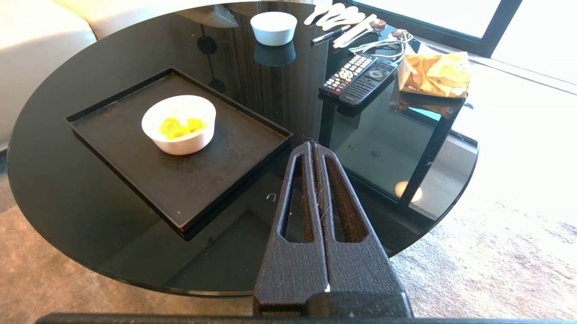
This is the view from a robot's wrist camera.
How far is the tray at pixel [181, 183] located from the white dish at pixel [181, 107] in m? A rough figure will do. Tell me briefly.
Answer:
The distance is about 0.16 metres.
Depth to the white dish at pixel [181, 107], please. [m] A rough figure will do. Tell me briefly.
Answer:
The white dish at pixel [181, 107] sits about 0.53 metres away.
For my lab report, what is the width of the white dish at pixel [181, 107] in m? A rough figure will do. Tell me briefly.
Answer:
Around 0.12 metres, I'd say.
